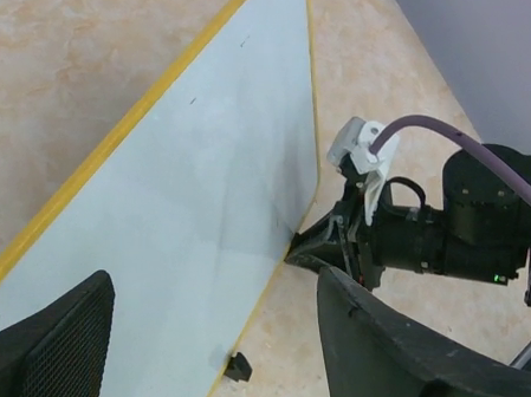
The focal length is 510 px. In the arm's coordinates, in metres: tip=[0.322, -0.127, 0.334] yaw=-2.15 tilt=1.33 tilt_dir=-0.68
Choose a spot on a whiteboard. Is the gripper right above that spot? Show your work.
Whiteboard: at (176, 213)
Spot straight below the gripper: (54, 391)
Error right in the image ≈ 0.036 m
Error up in the image ≈ 0.089 m
Image right, in the arm's axes = (cos(yaw), sin(yaw)) = (cos(-2.15), sin(-2.15)) = (-0.547, -0.837)
Image up, in the arm's axes = (-sin(yaw), cos(yaw)) = (0.837, -0.547)
Move = error right × image right + error up × image up = 0.036 × (-0.547, -0.837) + 0.089 × (0.837, -0.547) = (0.055, -0.079) m
Target = tip + move = (0.322, -0.127) + (0.055, -0.079) = (0.377, -0.206) m
Distance to move = √(0.055² + (-0.079)²) = 0.096 m
Lined up (within 0.02 m)? 0.096 ≥ 0.02, so no
